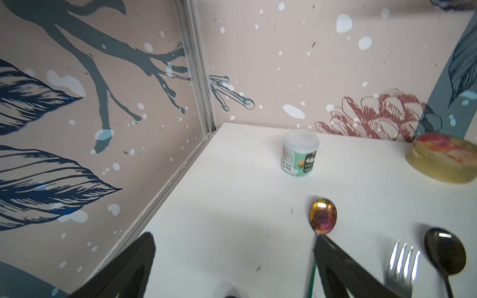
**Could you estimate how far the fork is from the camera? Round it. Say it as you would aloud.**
Twenty-one centimetres.

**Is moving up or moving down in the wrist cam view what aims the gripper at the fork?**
Down.

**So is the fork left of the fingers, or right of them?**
Right.

